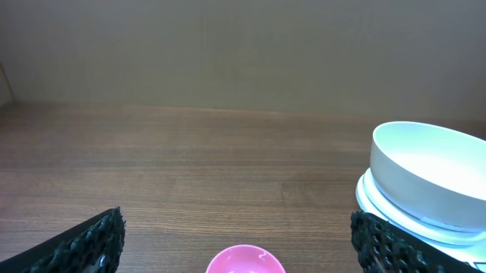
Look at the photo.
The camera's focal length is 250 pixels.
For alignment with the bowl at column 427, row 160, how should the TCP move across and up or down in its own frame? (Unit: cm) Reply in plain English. Shift 27.1 centimeters right and 11.7 centimeters down.
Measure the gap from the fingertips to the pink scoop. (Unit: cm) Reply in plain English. 16.9 centimeters from the fingertips.
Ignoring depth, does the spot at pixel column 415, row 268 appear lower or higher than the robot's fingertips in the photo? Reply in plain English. The spot at pixel column 415, row 268 is lower in the photo.
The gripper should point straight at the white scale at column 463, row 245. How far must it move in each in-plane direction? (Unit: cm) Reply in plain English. I'd say 24.1 centimeters right and 15.2 centimeters down.
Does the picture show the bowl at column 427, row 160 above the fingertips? Yes.
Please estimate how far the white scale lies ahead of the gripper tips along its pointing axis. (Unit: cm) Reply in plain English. That'd be 11.8 centimeters.
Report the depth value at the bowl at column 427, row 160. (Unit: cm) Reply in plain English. The depth is 35.9 centimeters.
